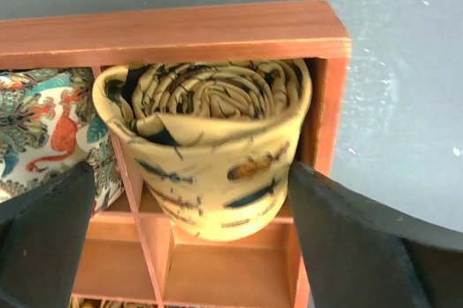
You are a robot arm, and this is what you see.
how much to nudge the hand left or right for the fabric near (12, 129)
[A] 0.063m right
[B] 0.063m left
[B]
